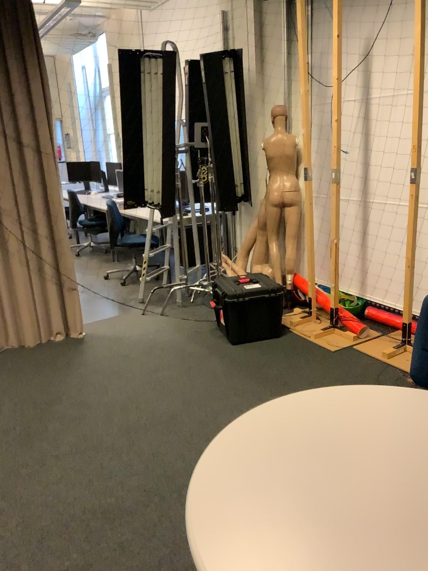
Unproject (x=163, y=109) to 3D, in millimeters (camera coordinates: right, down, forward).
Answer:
(-426, -1438, 4027)

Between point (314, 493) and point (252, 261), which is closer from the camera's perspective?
point (314, 493)

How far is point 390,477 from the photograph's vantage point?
112cm

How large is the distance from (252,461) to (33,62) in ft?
10.8

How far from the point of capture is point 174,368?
335 centimetres

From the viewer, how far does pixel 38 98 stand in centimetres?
346

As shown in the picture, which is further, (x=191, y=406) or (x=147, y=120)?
(x=147, y=120)

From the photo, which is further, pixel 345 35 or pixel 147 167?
pixel 147 167

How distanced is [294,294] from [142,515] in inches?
101

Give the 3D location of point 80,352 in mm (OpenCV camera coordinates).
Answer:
(-1028, 566, 3682)

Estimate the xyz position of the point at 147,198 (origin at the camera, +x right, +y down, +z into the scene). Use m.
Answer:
(-0.58, -0.71, 4.21)

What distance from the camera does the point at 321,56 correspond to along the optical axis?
3.32 meters

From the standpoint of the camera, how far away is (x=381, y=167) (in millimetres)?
3506

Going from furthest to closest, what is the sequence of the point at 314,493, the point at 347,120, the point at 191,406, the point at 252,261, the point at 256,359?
the point at 252,261
the point at 347,120
the point at 256,359
the point at 191,406
the point at 314,493

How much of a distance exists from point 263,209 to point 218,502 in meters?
3.50

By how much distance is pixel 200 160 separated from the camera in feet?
15.3

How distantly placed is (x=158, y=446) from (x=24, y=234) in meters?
2.04

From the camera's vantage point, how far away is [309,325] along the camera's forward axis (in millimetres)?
3857

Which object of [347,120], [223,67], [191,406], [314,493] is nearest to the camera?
[314,493]

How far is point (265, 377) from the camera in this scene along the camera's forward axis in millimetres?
3150

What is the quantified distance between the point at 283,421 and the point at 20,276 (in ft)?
9.53

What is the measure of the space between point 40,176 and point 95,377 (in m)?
1.57

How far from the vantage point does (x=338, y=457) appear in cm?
120
